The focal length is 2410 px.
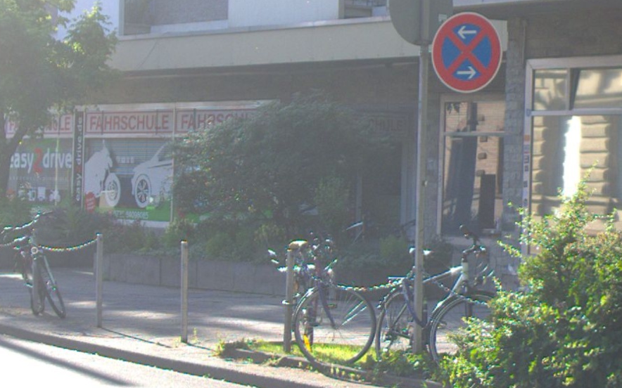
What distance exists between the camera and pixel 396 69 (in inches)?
1603

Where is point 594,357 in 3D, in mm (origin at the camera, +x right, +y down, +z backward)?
(1821, 1041, -15497)

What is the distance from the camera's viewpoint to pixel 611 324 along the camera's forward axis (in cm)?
1535

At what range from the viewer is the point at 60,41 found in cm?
4184

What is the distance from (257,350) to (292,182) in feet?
42.1

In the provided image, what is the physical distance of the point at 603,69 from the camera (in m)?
27.8

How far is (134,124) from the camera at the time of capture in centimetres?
4837

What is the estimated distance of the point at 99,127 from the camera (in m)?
49.7

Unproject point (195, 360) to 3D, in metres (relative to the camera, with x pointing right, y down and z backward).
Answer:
(-1.00, 1.43, -20.80)

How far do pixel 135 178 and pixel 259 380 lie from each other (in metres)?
29.1

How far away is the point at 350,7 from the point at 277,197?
328 inches

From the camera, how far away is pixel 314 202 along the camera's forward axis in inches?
1379

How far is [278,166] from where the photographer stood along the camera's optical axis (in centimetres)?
3307

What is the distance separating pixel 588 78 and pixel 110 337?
7.45 m

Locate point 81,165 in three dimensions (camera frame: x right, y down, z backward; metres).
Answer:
(-4.84, -0.59, -50.79)

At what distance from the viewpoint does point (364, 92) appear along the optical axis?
4147cm
